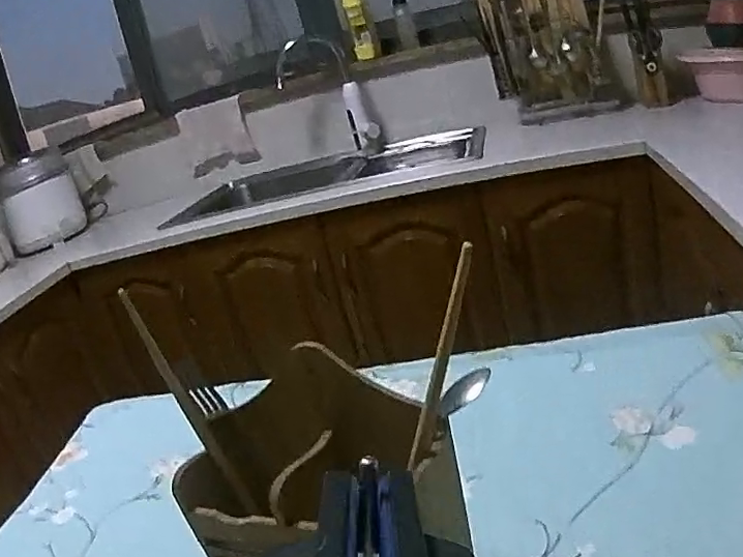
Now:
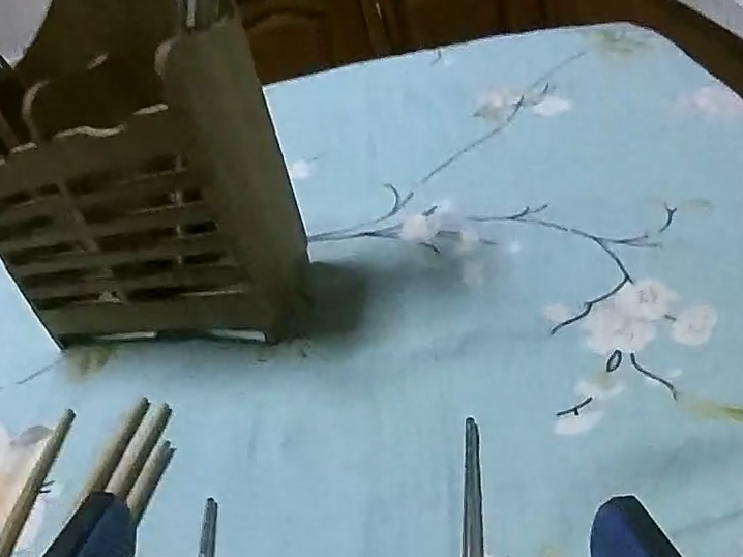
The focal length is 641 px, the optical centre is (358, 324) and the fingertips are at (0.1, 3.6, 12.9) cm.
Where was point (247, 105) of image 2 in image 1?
[451, 505]
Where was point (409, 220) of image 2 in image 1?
out of view
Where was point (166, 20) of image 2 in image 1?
[382, 418]
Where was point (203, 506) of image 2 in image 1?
out of view
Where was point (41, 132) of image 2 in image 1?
[284, 517]
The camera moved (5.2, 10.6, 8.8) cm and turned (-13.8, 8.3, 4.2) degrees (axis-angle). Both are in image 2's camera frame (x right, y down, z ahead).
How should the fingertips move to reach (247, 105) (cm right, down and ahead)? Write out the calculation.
In image 1: (451, 505)
Lens distortion: too large to triangulate
Depth ≈ 25.9 cm
Right of the camera ≈ -4.7 cm
Down from the camera ≈ -9.4 cm
Offset = (right, down, depth) − fingertips = (-4.7, -9.4, 25.9) − (0.1, 3.6, 12.9) = (-4.8, -13.0, 13.0) cm
Would the fingertips close on that exact spot? no
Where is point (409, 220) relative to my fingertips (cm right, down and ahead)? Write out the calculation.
In image 1: out of view, so can't triangulate
Depth ≈ 33.4 cm
Right of the camera = (x − centre x) × depth ÷ focal length = (409 − 358) × 33.4 ÷ 641 = 2.7 cm
Down from the camera = (y − centre y) × depth ÷ focal length = (220 − 324) × 33.4 ÷ 641 = -5.4 cm
Offset = (right, down, depth) − fingertips = (2.7, -5.4, 33.4) − (0.1, 3.6, 12.9) = (2.6, -9.0, 20.5) cm
Would the fingertips close on that exact spot? no
